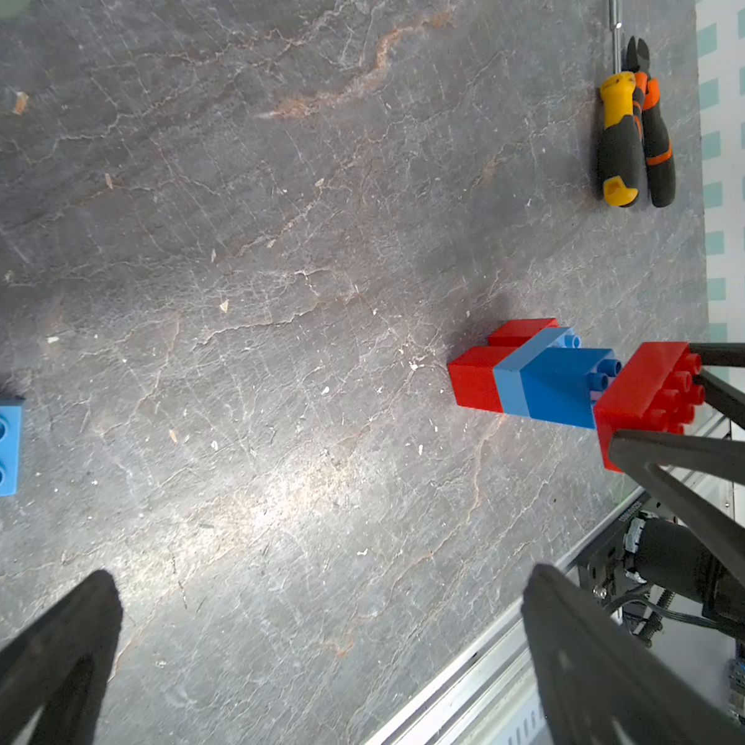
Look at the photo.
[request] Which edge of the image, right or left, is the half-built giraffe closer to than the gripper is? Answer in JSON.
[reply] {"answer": "right"}
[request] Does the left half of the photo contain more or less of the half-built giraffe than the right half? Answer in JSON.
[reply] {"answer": "less"}
